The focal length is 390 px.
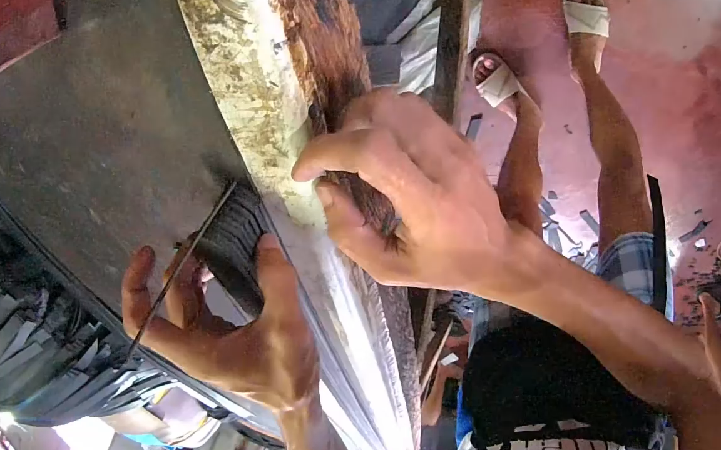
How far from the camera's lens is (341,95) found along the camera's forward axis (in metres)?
0.208

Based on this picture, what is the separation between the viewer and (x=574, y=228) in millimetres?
1196

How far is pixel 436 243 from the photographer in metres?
0.186

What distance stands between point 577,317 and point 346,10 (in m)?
0.241

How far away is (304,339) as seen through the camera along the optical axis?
0.211 m

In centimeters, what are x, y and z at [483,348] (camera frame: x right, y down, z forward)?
(17.7, 17.3, 51.0)

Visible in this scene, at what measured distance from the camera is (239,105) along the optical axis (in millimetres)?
167

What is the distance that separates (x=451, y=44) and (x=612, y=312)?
0.395 m

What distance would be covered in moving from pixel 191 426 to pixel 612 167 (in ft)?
5.025

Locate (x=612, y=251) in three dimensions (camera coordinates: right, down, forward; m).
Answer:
(0.359, 0.029, 0.465)

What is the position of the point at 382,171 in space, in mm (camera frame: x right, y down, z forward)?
(9, -22, 159)

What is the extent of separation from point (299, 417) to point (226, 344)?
0.249ft

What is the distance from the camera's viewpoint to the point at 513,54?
2.703 feet

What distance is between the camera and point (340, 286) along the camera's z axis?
0.919 ft

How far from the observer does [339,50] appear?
0.646ft

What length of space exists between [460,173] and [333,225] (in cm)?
6.9

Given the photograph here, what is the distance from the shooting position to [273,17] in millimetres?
136
